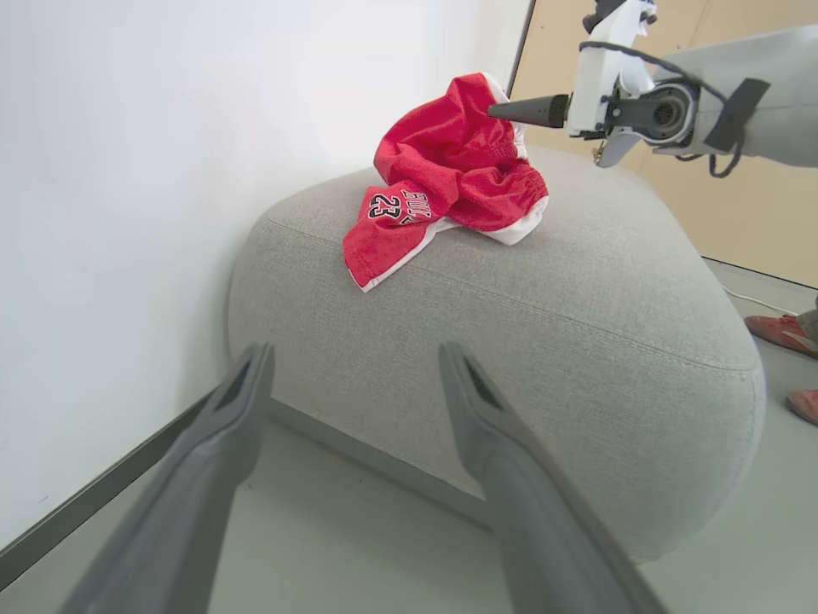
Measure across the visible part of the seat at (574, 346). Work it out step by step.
True size ≈ 52.4 cm
Endpoints: (249, 235), (765, 412)
Size in pixels = √((765 - 249)² + (412 - 235)²) = 546 px
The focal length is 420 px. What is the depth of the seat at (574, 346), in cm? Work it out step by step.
Depth = focal length × true size / size in pixels = 420 × 52.4 / 546 = 40.3 cm
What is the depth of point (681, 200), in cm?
157.7
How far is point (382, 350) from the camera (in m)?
0.428
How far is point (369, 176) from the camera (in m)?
0.577
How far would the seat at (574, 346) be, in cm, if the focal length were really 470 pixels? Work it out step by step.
Depth = focal length × true size / size in pixels = 470 × 52.4 / 546 = 45.1 cm
